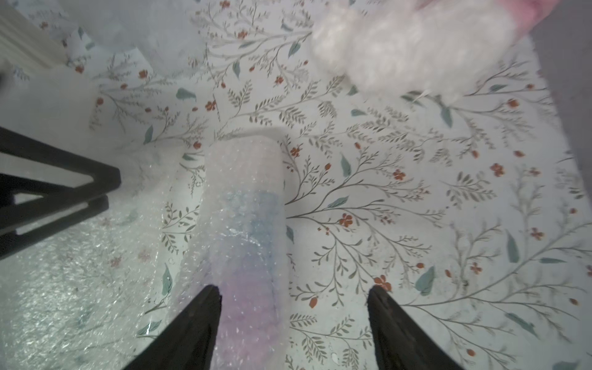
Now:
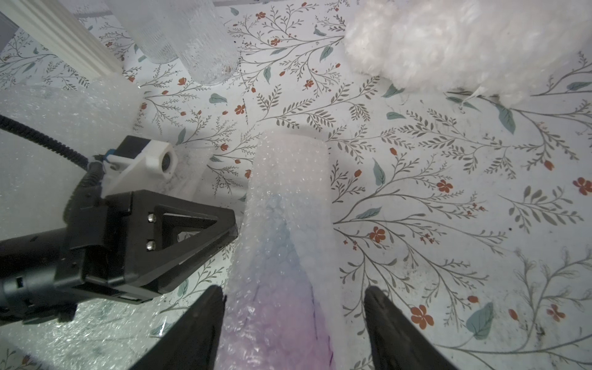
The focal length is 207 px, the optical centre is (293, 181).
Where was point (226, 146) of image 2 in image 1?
[199, 144]
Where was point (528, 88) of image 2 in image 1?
[461, 90]
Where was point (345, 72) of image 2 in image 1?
[312, 70]
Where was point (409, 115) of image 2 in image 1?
[370, 112]
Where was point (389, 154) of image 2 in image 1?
[354, 149]
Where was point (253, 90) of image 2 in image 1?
[223, 85]
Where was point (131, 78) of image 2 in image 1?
[80, 68]
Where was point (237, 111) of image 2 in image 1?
[207, 107]
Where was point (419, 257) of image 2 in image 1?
[380, 236]
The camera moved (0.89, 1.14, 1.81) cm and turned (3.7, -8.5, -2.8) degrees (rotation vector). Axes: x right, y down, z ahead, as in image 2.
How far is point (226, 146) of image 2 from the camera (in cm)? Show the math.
Same point in image 1: (199, 144)
Lens distortion: small
Corrected for the turn = (199, 144) rotated by (-3.7, 8.5, 2.8) degrees = (236, 156)
Disparity in x = 236 - 226 = 10 px
Pixels from centre = 236 - 293 = -57 px
Depth = (focal length * move right - pixels from centre * move ahead) / disparity = (207 * 0.89 - (-57) * 1.81) / 10 = (184.23 - (-103.17)) / 10 = 287.4 / 10 = 28.7 cm
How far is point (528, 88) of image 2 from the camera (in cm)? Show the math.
Same point in image 1: (461, 90)
Lens distortion: small, but non-square pixels can throw off triangulation
Estimated depth ~ 22.1 cm
